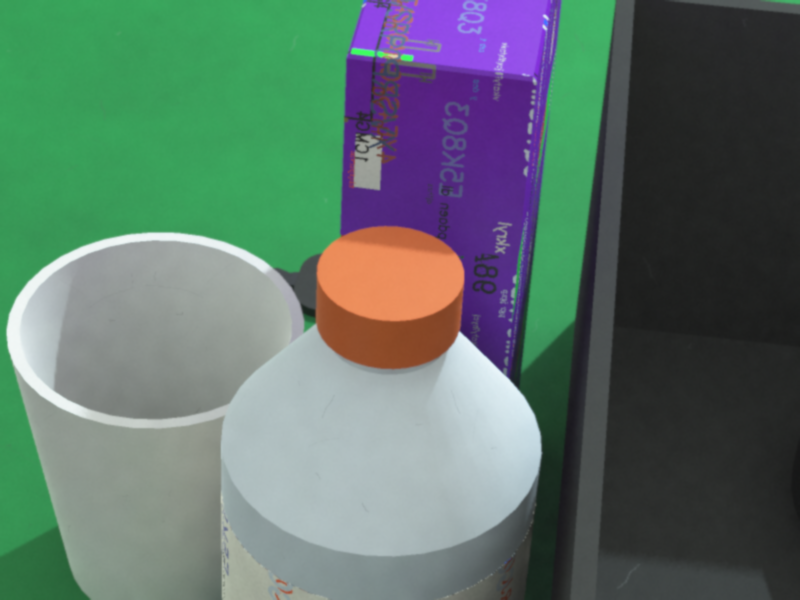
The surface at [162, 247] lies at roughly 22.6 in from the camera.
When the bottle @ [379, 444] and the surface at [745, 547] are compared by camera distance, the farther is the surface at [745, 547].
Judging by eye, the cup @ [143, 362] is 23.3 in from the camera.
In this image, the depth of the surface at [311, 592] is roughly 18.5 in.
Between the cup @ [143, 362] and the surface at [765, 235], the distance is 7.3 in.
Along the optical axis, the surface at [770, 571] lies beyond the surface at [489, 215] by 4.4 in.
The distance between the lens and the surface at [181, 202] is 28.2 in.
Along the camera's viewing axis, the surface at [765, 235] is 25.4 in out.
